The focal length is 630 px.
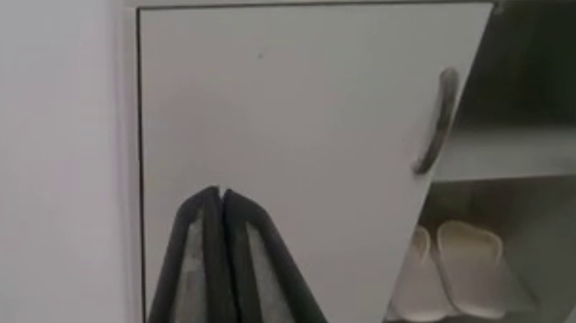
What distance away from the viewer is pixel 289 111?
0.471 metres

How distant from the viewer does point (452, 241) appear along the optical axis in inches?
34.02

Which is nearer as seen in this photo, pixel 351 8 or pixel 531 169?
pixel 351 8

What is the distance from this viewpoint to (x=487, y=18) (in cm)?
47.9

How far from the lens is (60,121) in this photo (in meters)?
0.739

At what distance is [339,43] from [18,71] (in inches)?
16.30

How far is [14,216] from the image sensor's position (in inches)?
31.45

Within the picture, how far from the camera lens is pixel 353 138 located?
50.5 centimetres

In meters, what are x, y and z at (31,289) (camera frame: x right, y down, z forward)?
(-0.381, 0.189, 0.879)

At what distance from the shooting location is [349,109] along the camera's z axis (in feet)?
1.603

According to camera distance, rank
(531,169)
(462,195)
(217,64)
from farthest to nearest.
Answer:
1. (462,195)
2. (531,169)
3. (217,64)

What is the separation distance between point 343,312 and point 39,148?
16.43 inches

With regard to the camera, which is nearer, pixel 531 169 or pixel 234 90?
pixel 234 90

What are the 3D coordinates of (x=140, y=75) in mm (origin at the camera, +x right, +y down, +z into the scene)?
(-97, -57, 413)

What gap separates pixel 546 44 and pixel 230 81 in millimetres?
523

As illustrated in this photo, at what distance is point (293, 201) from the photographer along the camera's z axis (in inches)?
20.67

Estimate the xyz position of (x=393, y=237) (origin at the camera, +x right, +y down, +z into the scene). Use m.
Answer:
(0.092, 0.070, 0.588)

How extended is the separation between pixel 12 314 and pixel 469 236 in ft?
2.198

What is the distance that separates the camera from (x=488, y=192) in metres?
0.922

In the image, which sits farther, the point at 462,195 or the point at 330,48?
the point at 462,195

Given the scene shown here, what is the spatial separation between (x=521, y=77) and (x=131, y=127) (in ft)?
1.937

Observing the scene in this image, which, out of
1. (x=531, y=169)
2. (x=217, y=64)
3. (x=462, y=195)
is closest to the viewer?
(x=217, y=64)

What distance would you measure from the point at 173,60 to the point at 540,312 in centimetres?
60.8
